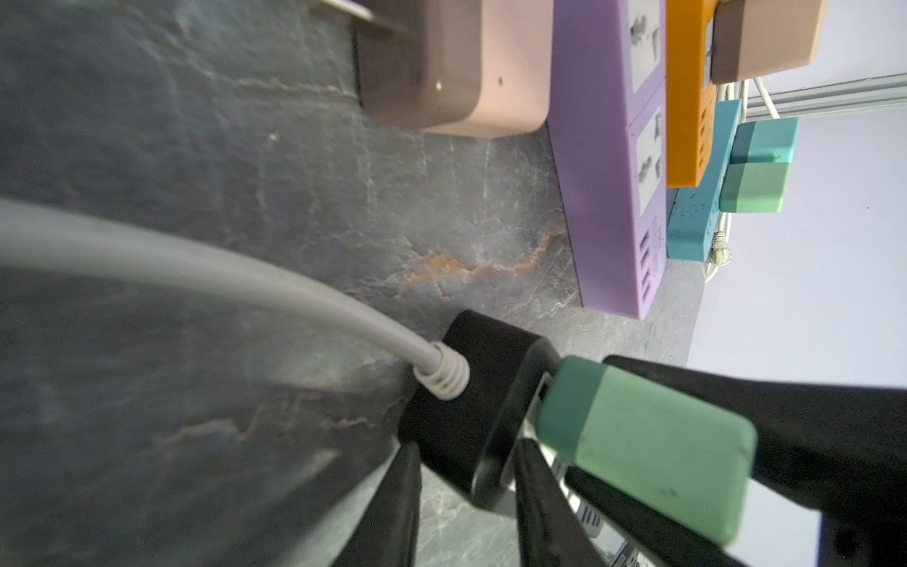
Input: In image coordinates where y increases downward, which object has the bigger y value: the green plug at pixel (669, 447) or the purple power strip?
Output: the green plug
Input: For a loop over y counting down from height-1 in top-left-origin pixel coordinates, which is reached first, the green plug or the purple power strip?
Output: the green plug
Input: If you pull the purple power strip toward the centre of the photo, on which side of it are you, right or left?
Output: left
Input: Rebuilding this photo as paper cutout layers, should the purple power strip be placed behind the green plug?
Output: yes
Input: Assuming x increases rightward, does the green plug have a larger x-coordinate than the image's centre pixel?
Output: yes
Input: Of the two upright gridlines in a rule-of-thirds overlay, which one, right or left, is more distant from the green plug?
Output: left
